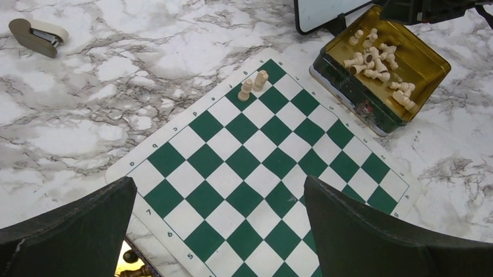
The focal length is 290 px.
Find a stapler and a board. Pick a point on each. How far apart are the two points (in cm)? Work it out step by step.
Stapler: at (38, 35), depth: about 38.9 cm
Board: at (219, 169), depth: about 38.8 cm
Gap across the image: about 31.0 cm
Depth gap = 38.9 - 38.8 = 0.1 cm
Total distance = sqrt(gap across the image^2 + depth gap^2) = sqrt(31.0^2 + 0.1^2) = 31.0 cm
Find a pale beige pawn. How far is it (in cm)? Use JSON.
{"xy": [244, 92], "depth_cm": 41.5}
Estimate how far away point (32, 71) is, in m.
0.393
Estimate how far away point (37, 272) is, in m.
0.073
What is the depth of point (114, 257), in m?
0.121
